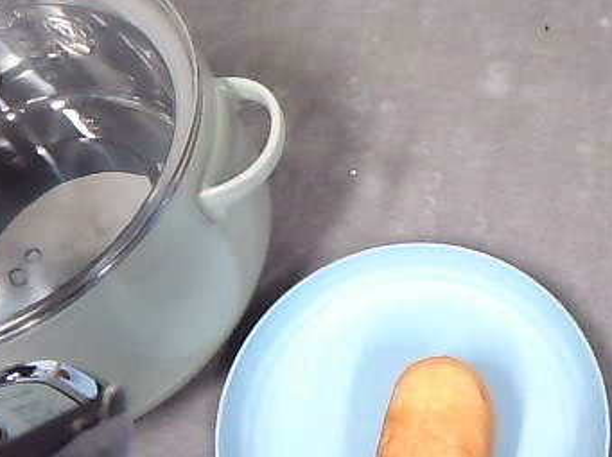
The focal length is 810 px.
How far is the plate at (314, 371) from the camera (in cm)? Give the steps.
Actual span: about 20.0 cm
Edge pixels: (215, 444), (610, 426)
Span in the image = sqrt((610 - 215)^2 + (444 - 426)^2) = 395 px
Depth = focal length * actual span / span in the image = 810 * 20.0 / 395 = 41.0 cm
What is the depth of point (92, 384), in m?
0.381
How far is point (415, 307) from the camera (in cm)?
45.8
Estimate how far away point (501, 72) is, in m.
0.537
